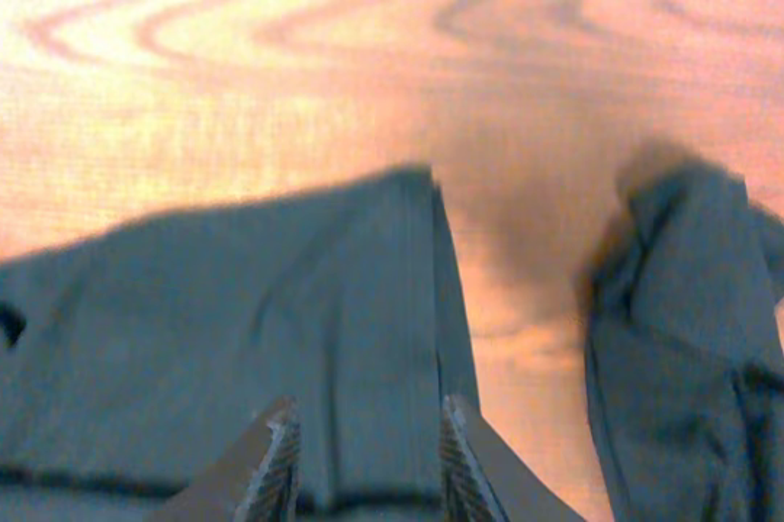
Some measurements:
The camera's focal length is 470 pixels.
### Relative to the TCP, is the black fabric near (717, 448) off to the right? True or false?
true

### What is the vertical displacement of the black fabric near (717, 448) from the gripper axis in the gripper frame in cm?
12.7 cm down

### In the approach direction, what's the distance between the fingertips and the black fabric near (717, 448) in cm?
11.7 cm

